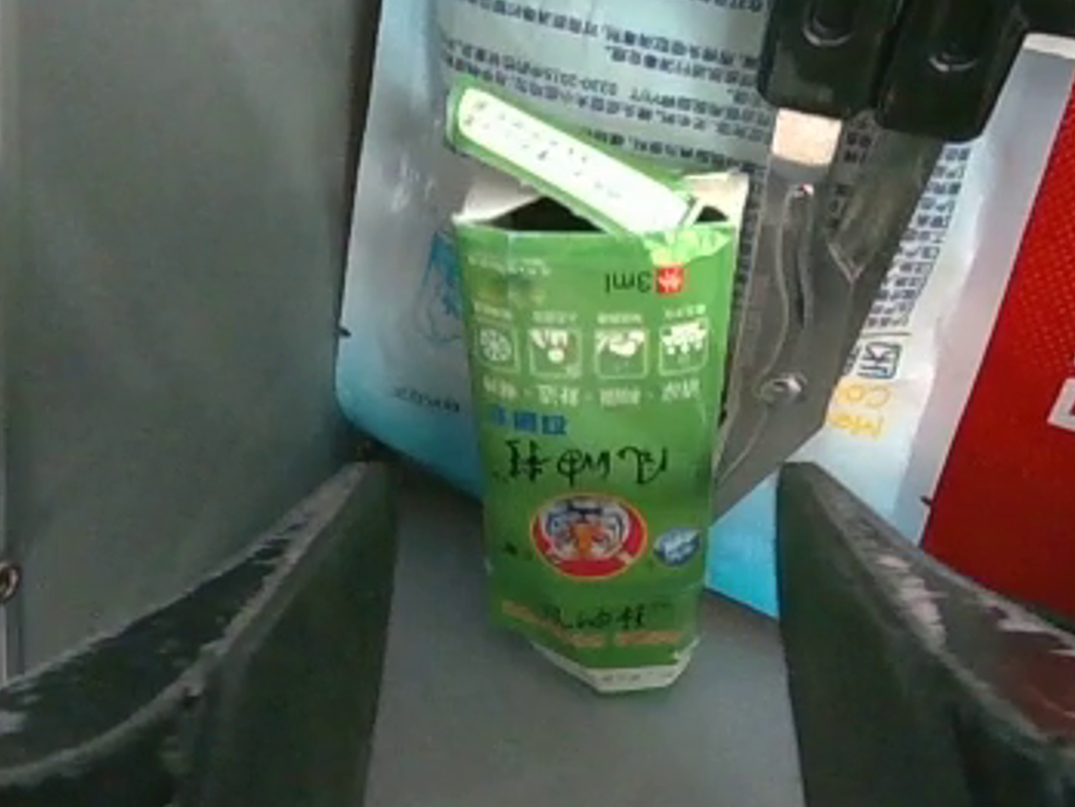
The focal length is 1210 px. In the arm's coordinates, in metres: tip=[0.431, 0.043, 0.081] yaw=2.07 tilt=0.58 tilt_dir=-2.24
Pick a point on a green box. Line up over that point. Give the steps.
Green box: pixel (596, 321)
Where the gripper would land: (580, 478)
Gap right in the picture ≈ 0.003 m
Gap up in the picture ≈ 0.022 m
Picture right, in the arm's axes = (cos(yaw), sin(yaw)) = (cos(2.07), sin(2.07)) = (-0.479, 0.878)
Picture up, in the arm's axes = (-sin(yaw), cos(yaw)) = (-0.878, -0.479)
Move = gap right × picture right + gap up × picture up = 0.003 × (-0.479, 0.878) + 0.022 × (-0.878, -0.479) = (-0.021, -0.008) m
Goal = tip + move = (0.431, 0.043) + (-0.021, -0.008) = (0.410, 0.035) m
Distance to move = √((-0.021)² + (-0.008)²) = 0.022 m
Lined up before the move (within 0.02 m)? 0.022 ≥ 0.02, so no
